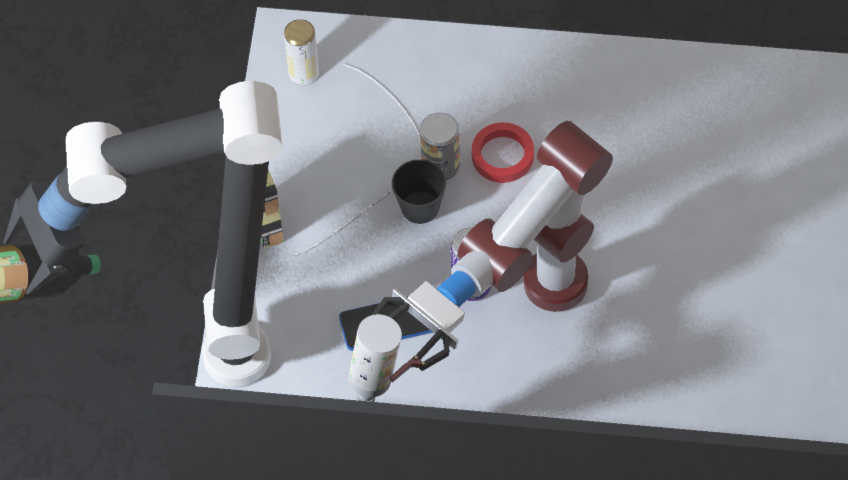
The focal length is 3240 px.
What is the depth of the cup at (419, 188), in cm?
541.7
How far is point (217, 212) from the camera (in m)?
6.318
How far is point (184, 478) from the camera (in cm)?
518.9
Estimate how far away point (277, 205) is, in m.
5.331
